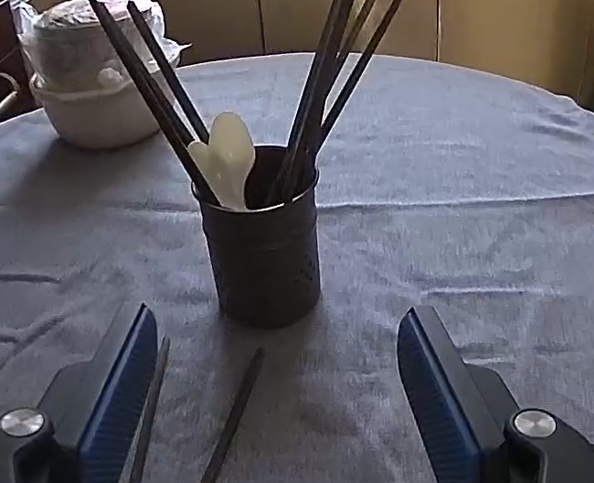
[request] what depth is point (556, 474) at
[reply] approx. 7.1 centimetres
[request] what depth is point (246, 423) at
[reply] approx. 32.9 centimetres
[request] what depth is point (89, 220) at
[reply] approx. 50.4 centimetres
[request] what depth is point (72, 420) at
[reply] approx. 8.4 centimetres
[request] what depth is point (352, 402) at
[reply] approx. 33.7 centimetres
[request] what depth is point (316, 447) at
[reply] approx. 31.3 centimetres
